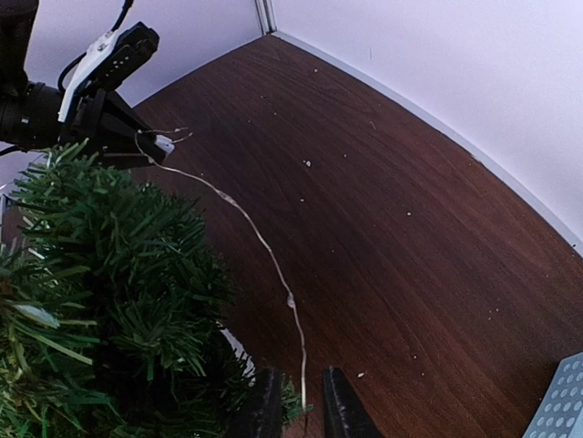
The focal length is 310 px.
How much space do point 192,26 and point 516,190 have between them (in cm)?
64.7

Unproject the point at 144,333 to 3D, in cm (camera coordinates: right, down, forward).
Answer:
(-5.1, 3.9, 9.0)

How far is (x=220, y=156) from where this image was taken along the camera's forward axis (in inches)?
16.24

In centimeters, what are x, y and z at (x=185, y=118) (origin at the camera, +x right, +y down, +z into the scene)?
(-18.3, -16.4, 47.3)

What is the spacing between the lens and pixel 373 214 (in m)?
0.34

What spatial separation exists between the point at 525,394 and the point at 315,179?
1.108 ft

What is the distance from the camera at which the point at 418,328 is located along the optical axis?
0.872 ft

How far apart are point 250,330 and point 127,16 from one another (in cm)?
57.7

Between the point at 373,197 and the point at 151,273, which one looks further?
the point at 373,197

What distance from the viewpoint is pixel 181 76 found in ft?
1.94

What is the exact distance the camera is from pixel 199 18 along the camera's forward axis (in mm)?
528

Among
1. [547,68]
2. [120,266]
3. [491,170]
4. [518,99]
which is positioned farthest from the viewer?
[491,170]

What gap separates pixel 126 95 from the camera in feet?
1.78

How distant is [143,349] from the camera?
89 millimetres

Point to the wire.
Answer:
(263,242)

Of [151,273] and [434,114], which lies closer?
[151,273]

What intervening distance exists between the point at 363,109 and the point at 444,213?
0.19 meters

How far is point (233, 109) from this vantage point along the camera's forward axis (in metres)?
0.46
